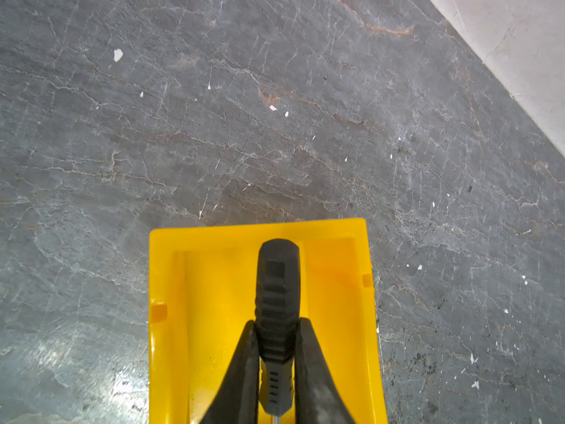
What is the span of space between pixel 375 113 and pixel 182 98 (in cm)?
19.9

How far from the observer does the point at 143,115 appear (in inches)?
7.28

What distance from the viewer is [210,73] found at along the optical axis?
20.6 centimetres

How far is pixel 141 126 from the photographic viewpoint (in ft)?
0.602

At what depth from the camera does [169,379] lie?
0.110 m

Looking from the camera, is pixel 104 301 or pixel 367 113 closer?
pixel 104 301

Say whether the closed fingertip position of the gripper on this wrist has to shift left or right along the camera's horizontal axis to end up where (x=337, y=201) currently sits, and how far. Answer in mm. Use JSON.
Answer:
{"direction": "right", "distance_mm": 57}

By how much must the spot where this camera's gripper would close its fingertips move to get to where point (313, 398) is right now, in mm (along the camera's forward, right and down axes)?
(-37, 10, -5)

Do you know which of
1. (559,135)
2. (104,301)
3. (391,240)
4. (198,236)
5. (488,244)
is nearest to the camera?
(198,236)

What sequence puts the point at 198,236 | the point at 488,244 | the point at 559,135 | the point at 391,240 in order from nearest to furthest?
1. the point at 198,236
2. the point at 391,240
3. the point at 488,244
4. the point at 559,135

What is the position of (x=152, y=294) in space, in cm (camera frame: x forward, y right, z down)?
(10.9, -5.9, 3.5)

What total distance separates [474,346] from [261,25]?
1.282ft

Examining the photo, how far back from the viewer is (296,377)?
0.067 m

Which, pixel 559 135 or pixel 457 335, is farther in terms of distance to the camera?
pixel 559 135

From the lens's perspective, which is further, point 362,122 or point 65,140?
point 362,122

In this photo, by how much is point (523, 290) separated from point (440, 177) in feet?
0.584

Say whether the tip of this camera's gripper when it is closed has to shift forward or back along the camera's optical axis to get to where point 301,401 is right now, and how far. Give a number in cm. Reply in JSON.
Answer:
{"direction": "back", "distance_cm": 3.6}

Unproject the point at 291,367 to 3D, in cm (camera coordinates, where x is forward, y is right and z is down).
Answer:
(8.7, 0.3, 5.1)

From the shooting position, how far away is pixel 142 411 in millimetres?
167

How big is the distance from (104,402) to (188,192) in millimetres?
143

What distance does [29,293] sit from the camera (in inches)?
6.03

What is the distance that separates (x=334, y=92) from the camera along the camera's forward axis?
0.247 m

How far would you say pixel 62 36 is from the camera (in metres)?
0.172

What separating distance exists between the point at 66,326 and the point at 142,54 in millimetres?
197

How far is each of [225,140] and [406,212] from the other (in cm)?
20.2

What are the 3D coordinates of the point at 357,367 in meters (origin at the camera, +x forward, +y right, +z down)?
(0.152, 0.047, 0.090)

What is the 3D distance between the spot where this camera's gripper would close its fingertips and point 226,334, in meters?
0.108
